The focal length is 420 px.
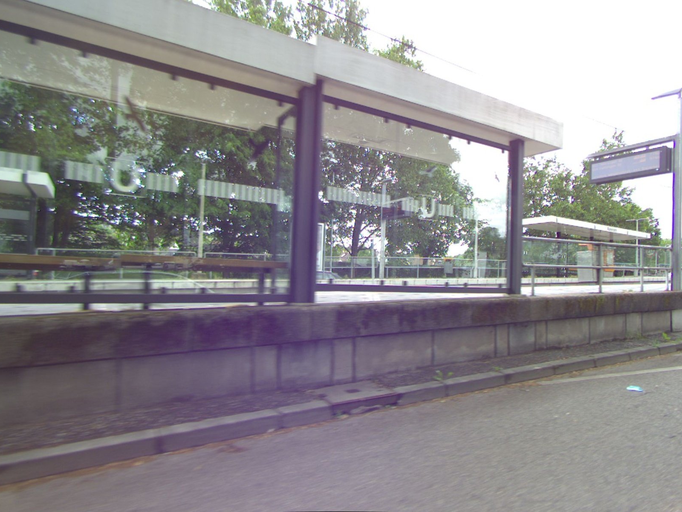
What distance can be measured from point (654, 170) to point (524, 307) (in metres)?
6.18

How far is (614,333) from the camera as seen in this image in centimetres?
770

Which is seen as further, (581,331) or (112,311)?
(581,331)

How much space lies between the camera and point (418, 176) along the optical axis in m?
32.5

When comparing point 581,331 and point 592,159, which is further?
point 592,159

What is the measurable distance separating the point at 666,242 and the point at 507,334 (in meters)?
5.44

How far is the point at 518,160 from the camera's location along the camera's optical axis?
20.8 feet

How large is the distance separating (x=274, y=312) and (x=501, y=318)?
3.46 metres

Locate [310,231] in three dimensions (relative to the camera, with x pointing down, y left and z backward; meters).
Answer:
(-0.25, 0.34, -4.59)

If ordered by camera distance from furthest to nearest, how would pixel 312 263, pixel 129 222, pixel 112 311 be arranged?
1. pixel 129 222
2. pixel 312 263
3. pixel 112 311

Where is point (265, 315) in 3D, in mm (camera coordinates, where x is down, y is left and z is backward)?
(570, 747, -4152)

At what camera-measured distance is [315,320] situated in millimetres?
4385

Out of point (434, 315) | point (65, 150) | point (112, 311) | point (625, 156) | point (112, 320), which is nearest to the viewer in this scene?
point (112, 320)

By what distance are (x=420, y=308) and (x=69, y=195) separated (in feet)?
12.5

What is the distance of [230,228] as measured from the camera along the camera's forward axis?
2762cm

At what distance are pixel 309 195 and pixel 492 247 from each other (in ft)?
168

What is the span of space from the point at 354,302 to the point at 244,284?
29.5 feet

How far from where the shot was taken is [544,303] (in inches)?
253

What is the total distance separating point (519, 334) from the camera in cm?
630

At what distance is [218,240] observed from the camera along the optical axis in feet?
94.7

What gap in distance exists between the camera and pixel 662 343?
7458 millimetres

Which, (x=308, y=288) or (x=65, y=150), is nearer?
(x=308, y=288)

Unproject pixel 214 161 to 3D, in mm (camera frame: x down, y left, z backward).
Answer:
(-5107, 7109, -23524)
